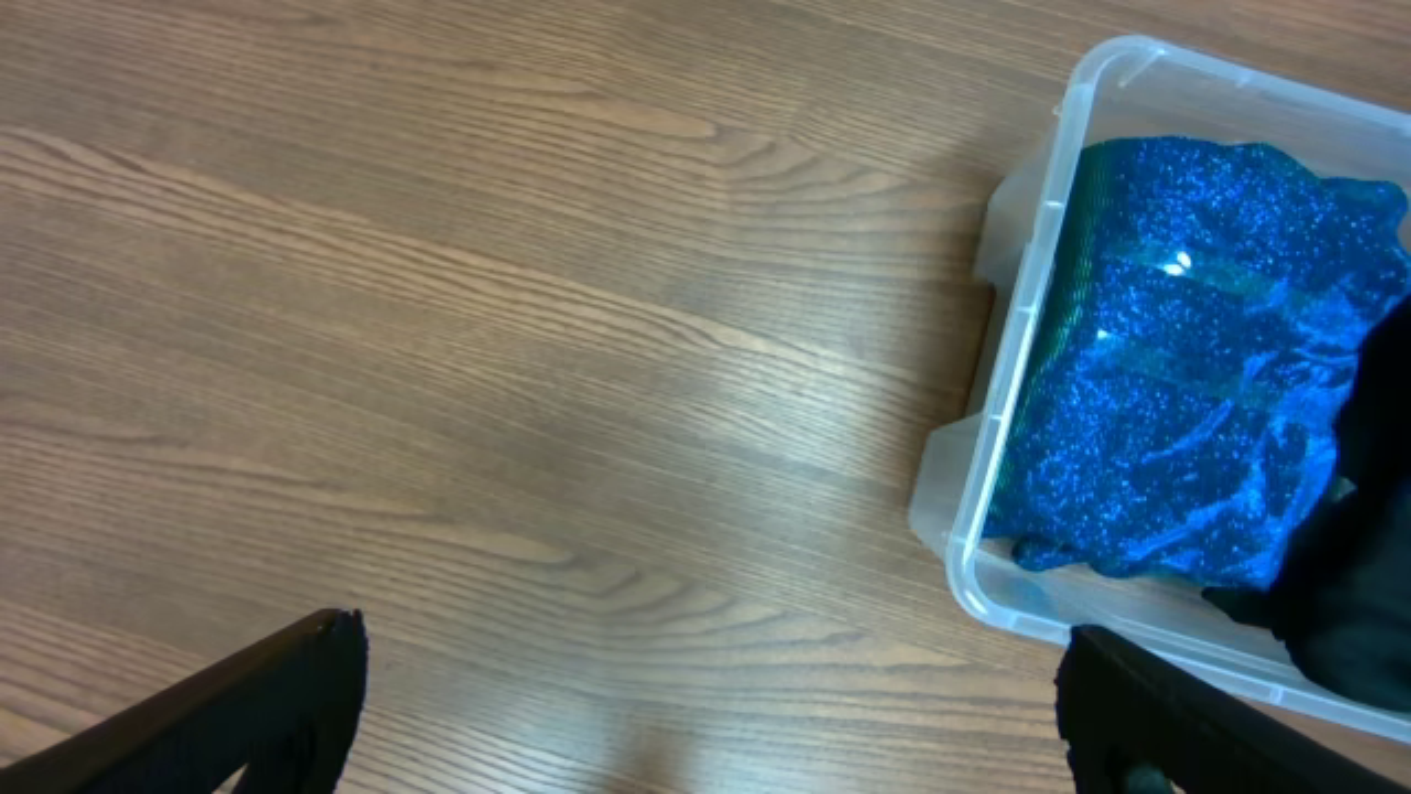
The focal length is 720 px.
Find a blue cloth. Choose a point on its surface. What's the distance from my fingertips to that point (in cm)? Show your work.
Where the fingertips would meet: pixel (703, 652), depth ≈ 9.5 cm
Blue cloth: pixel (1231, 263), depth ≈ 32.3 cm
Ahead = object depth - fingertip depth = 32.3 - 9.5 = 22.8 cm
Right of the fingertips ≈ 23.8 cm
Down from the fingertips ≈ -9.6 cm
Total distance = √(ahead² + right² + down²) = √(22.8² + 23.8² + (-9.6)²) = 34.3 cm
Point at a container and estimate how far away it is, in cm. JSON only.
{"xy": [1149, 89], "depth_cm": 33.7}
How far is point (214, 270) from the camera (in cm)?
45.3
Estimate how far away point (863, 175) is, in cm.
46.1
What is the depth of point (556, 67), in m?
0.461
